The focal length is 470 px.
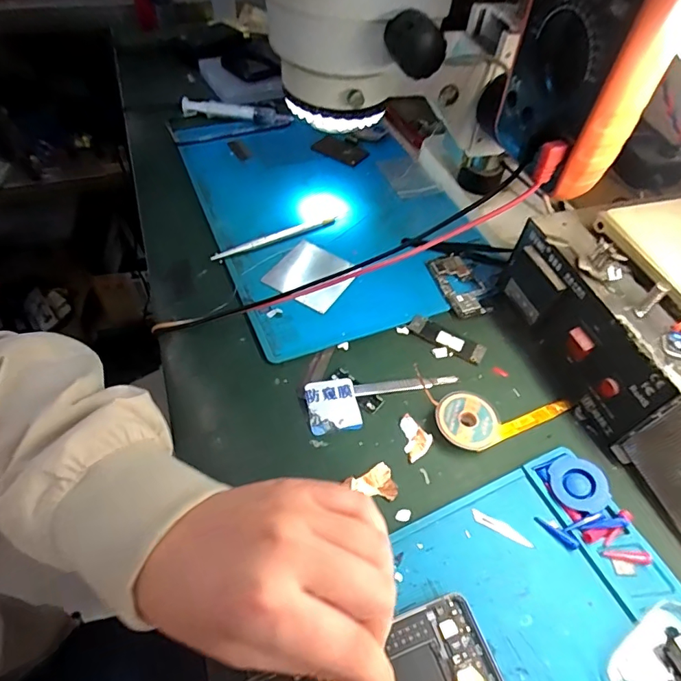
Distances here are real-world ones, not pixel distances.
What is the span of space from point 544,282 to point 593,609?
0.219m

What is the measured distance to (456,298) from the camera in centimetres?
41.3

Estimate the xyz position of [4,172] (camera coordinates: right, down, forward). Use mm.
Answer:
(-598, -298, 836)

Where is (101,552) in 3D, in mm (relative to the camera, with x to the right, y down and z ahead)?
(-118, 104, 231)

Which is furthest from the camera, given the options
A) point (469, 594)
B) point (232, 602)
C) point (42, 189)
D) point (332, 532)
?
point (42, 189)

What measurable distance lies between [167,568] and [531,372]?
29.8 cm

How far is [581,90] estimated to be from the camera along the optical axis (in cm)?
25.5

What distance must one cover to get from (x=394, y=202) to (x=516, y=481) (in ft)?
0.981

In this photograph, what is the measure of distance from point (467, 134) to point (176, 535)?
38.2 cm

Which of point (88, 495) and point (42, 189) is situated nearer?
point (88, 495)

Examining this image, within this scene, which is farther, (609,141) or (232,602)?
(609,141)

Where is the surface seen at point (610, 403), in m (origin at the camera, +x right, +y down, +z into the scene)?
(0.184, 0.043, 0.321)

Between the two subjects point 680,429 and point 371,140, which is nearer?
point 680,429

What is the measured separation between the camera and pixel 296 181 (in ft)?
1.669

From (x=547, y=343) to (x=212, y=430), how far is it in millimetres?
264

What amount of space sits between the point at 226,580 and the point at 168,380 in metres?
0.193

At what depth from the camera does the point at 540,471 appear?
319mm

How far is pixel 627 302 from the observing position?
0.314m

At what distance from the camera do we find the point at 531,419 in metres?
0.352

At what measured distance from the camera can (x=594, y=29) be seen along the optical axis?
0.760ft

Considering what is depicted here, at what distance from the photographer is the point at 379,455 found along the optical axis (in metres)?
0.326

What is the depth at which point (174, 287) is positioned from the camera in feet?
1.344

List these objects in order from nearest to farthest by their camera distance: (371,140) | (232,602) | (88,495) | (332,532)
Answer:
(232,602) → (332,532) → (88,495) → (371,140)
